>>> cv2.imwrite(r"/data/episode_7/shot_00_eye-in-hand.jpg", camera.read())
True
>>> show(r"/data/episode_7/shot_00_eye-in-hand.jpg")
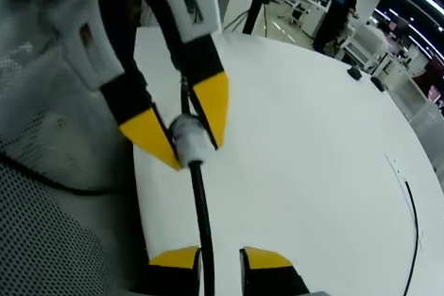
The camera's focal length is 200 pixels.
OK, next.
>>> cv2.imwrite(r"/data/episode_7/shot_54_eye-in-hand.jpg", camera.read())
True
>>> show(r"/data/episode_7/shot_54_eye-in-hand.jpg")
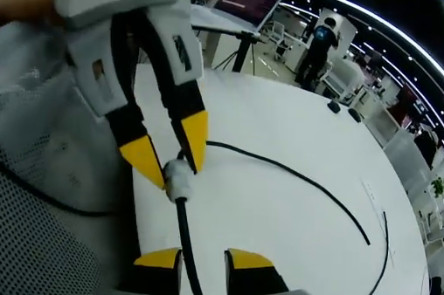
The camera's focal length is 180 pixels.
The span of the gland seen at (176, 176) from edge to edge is 19 millimeters.
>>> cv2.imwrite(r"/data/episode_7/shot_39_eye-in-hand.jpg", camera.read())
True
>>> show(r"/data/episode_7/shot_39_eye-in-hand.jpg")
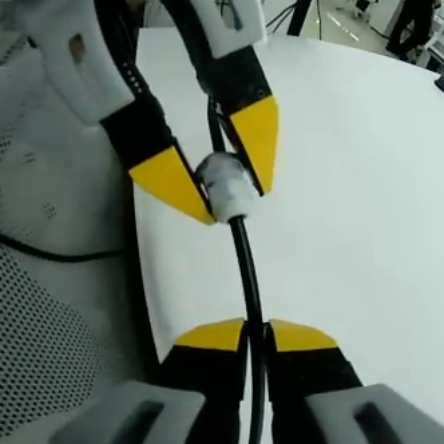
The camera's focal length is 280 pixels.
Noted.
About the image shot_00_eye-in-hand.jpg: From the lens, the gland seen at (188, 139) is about 114 millimeters away.
